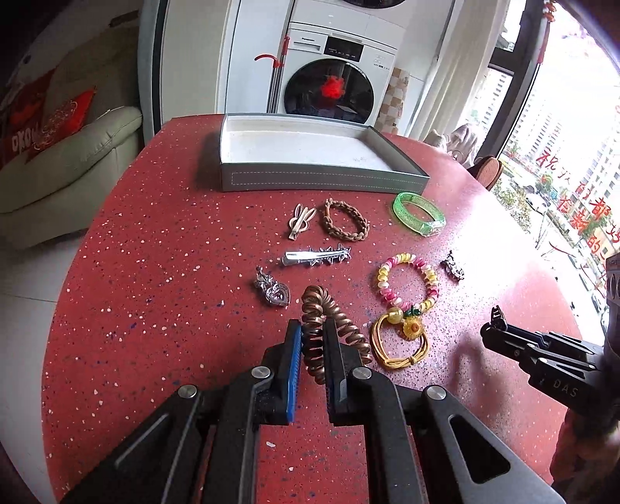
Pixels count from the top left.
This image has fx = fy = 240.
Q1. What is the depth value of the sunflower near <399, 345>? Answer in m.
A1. 0.167 m

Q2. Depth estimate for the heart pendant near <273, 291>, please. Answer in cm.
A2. 17.2 cm

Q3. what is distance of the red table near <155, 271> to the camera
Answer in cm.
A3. 16.6 cm

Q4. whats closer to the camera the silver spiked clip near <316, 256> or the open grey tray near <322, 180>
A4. the silver spiked clip

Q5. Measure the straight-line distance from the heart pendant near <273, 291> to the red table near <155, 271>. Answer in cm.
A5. 10.2 cm

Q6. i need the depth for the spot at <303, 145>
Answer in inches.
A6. 13.9 in

